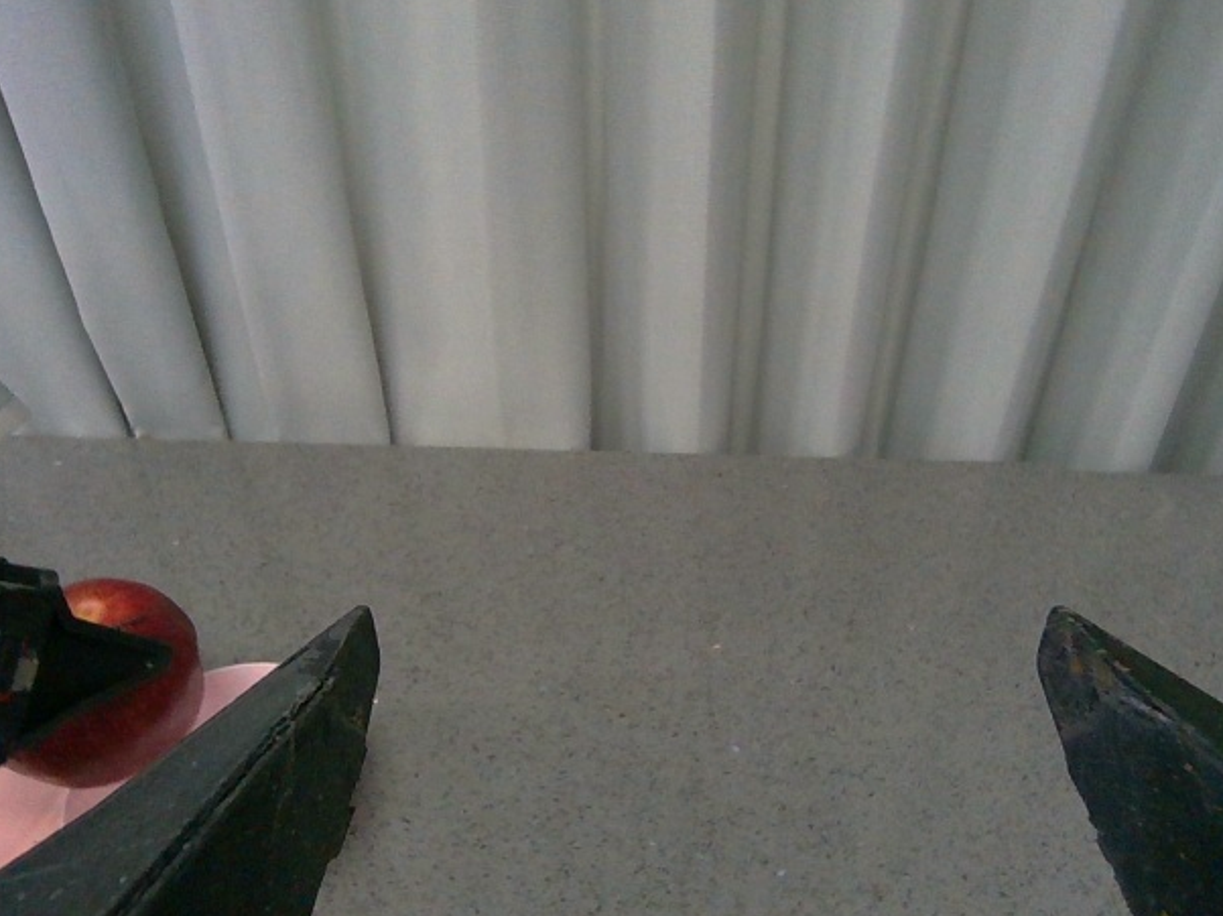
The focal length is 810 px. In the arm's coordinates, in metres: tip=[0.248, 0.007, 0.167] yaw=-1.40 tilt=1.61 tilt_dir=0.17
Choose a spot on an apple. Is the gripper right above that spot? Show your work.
Apple: pixel (108, 742)
Where the gripper would land: below the image
Error right in the image ≈ -0.217 m
Error up in the image ≈ 0.148 m
Image right, in the arm's axes = (cos(yaw), sin(yaw)) = (cos(-1.40), sin(-1.40)) = (0.170, -0.985)
Image up, in the arm's axes = (-sin(yaw), cos(yaw)) = (0.985, 0.170)
Move = error right * image right + error up * image up = -0.217 * (0.170, -0.985) + 0.148 * (0.985, 0.170) = (0.109, 0.239) m
Goal = tip + move = (0.248, 0.007) + (0.109, 0.239) = (0.357, 0.246) m
Length of the move = sqrt(0.109^2 + 0.239^2) = 0.263 m
Lined up (within 0.02 m)? 0.263 >= 0.02, so no
